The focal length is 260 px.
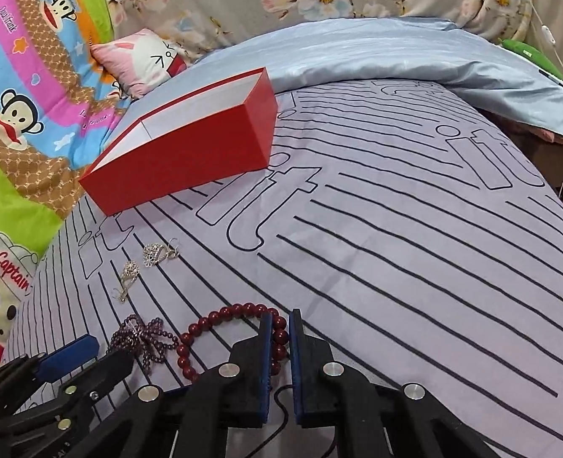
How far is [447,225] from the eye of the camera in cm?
14.2

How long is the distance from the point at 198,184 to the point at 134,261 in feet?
0.330

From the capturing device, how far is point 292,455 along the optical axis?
0.275 ft

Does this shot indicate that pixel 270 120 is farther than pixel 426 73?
No

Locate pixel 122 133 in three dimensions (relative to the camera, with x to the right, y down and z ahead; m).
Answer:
(-0.244, -0.154, 0.332)

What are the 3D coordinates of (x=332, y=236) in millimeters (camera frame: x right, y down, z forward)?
(33, 4, 164)

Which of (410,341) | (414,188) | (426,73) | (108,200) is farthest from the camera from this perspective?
(426,73)

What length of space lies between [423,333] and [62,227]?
1.666ft

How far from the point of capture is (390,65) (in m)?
0.338

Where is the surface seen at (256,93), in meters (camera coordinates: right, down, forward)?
(-0.025, -0.138, 0.239)

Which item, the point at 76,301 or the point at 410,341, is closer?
the point at 410,341

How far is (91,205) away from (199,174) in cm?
24.4

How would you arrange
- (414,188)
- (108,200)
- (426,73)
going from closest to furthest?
1. (414,188)
2. (108,200)
3. (426,73)

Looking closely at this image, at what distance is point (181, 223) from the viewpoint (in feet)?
0.724

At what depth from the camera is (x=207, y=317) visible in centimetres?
14.6

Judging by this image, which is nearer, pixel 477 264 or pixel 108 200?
pixel 477 264

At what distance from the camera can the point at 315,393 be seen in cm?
6.2

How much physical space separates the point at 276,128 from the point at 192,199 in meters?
0.136

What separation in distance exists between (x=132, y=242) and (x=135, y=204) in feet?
0.222

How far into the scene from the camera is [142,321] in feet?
0.528

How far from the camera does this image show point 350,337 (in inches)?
4.64

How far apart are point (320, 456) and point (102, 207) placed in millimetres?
340

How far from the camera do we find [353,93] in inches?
12.75
